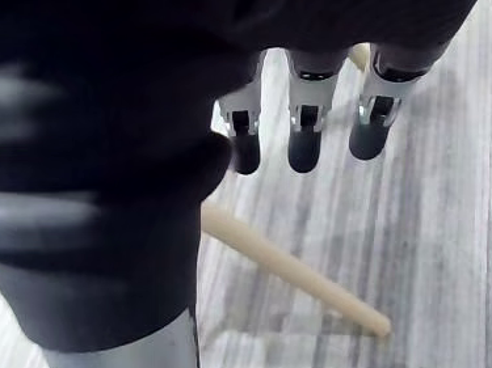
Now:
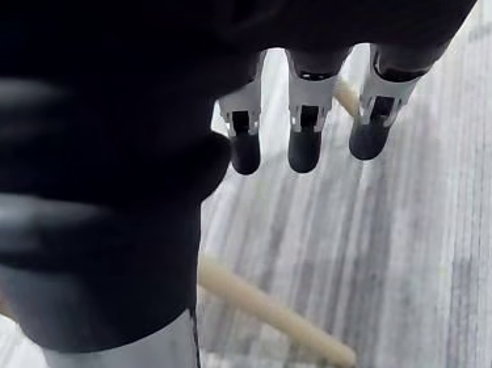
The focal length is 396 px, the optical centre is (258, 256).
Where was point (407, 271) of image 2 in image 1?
[439, 236]
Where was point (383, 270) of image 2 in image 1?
[415, 237]
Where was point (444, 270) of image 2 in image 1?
[478, 231]
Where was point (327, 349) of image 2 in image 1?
[362, 315]
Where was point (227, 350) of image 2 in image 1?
[260, 328]
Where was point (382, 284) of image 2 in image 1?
[414, 251]
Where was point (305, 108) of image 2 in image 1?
on the gripper
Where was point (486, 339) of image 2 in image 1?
out of view
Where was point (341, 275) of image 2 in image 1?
[372, 246]
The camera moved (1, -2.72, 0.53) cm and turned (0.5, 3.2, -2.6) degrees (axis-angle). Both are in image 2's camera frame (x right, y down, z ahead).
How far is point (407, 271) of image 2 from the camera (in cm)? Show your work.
Match in image 1: (439, 236)
Lens distortion: small
Corrected for the turn = (439, 236) rotated by (-0.5, -3.2, 2.6) degrees = (413, 247)
Disparity in y = 247 - 271 = -24 px
Pixels from centre = 247 - 256 = -9 px
Depth = (focal length * move down - pixels from centre * move ahead) / disparity = (396 * (-2.72) - (-9) * 0.53) / (-24) = (-1077.12 - (-4.77)) / (-24) = -1072.35 / (-24) = 44.7 cm
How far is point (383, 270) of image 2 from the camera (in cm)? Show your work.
Match in image 1: (415, 237)
Lens distortion: small
Corrected for the turn = (415, 237) rotated by (-0.5, -3.2, 2.6) degrees = (391, 247)
Disparity in y = 247 - 270 = -23 px
Pixels from centre = 247 - 256 = -9 px
Depth = (focal length * move down - pixels from centre * move ahead) / disparity = (396 * (-2.72) - (-9) * 0.53) / (-23) = (-1077.12 - (-4.77)) / (-23) = -1072.35 / (-23) = 46.6 cm
